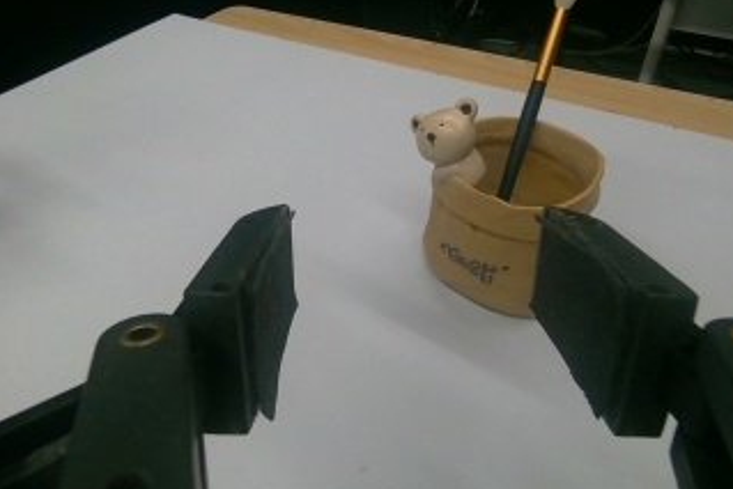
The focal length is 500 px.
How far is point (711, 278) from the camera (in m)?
0.265
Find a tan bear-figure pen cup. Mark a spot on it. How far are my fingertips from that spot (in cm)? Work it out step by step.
Where the fingertips would meet: at (410, 263), depth ≈ 11.2 cm
Tan bear-figure pen cup: at (481, 235), depth ≈ 22.9 cm
Forward = object depth - fingertip depth = 22.9 - 11.2 = 11.7 cm
Right of the fingertips ≈ 4.2 cm
Down from the fingertips ≈ -0.4 cm
Straight-line distance = √(forward² + right² + down²) = √(11.7² + 4.2² + (-0.4)²) = 12.4 cm
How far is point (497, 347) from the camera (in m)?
0.247
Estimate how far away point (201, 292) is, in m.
0.073
